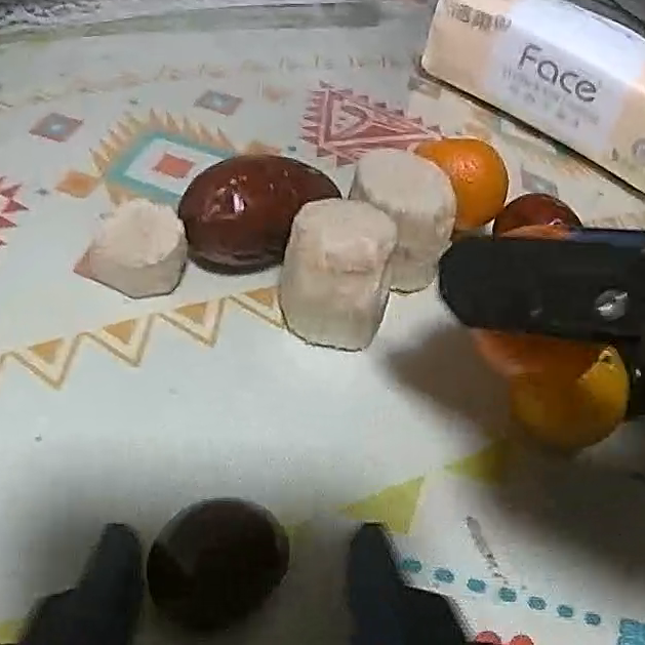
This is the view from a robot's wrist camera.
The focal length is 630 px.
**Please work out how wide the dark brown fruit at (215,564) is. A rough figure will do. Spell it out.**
three centimetres

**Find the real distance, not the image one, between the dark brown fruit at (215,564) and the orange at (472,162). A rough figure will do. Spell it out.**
fifteen centimetres

